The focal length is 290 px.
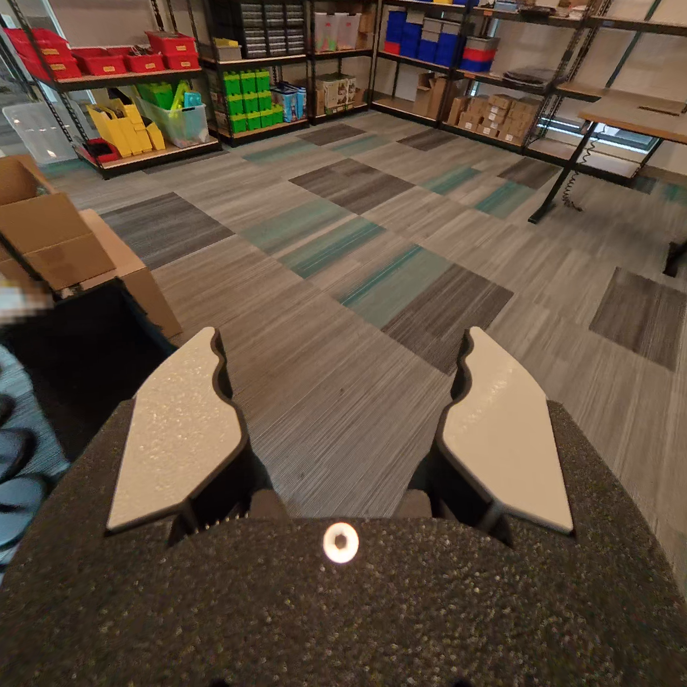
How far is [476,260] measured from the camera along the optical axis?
214.6 centimetres

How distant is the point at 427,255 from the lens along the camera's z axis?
2148mm

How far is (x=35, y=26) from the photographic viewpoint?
232.9cm

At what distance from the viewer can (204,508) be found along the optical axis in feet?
0.205

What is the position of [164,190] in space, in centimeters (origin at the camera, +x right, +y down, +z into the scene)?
(-157.0, -134.1, 252.7)

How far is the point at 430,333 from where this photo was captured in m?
1.664

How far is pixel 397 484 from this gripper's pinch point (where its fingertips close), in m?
1.175

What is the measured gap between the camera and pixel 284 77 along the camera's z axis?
3891 mm

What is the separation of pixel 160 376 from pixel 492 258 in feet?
8.162

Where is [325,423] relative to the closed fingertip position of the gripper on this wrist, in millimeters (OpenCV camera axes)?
(-79, 367, 1142)

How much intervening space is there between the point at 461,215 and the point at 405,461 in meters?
2.260

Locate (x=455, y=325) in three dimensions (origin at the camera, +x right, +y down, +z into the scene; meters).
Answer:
(0.665, -0.107, 1.713)

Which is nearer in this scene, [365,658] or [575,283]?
[365,658]

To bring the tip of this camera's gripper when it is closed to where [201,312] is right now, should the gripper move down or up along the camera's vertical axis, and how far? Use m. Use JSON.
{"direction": "up", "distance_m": 0.165}

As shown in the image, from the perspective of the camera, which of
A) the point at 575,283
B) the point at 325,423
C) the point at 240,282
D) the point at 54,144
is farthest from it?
the point at 54,144

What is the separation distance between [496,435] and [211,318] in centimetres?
175.5

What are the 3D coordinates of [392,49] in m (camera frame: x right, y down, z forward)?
(0.686, -4.094, 4.019)

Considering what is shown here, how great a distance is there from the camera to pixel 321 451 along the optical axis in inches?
47.61

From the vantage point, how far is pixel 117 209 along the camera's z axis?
2290mm

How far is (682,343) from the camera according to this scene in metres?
1.735

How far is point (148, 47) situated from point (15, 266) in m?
3.225

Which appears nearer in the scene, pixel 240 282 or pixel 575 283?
pixel 240 282

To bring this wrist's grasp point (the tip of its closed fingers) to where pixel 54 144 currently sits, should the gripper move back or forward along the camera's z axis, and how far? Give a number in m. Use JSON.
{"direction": "forward", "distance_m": 2.515}

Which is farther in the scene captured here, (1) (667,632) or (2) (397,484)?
(2) (397,484)

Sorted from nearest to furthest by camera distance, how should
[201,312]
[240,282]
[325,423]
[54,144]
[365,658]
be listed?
[365,658] < [325,423] < [201,312] < [240,282] < [54,144]

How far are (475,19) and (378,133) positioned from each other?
65.77 inches

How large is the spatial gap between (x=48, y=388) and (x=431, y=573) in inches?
52.86
